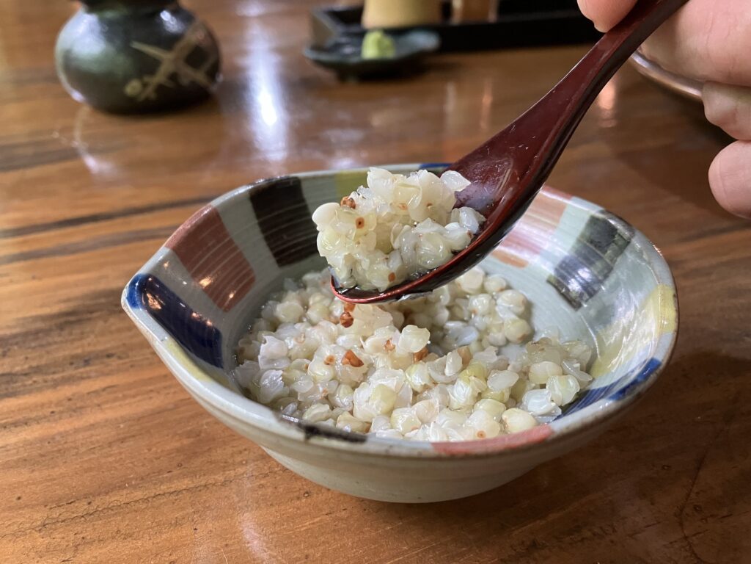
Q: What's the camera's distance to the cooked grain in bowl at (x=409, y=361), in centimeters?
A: Approximately 21.4 cm.
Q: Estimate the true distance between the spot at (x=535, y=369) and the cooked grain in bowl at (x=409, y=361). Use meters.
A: Just about 0.028 m.
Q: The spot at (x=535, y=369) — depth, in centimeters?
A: 20.5 cm or so.
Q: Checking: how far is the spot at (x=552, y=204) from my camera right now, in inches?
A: I'd say 9.2 in.
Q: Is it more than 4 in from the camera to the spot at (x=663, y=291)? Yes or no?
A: Yes.
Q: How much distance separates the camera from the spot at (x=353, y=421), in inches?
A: 7.8 in.
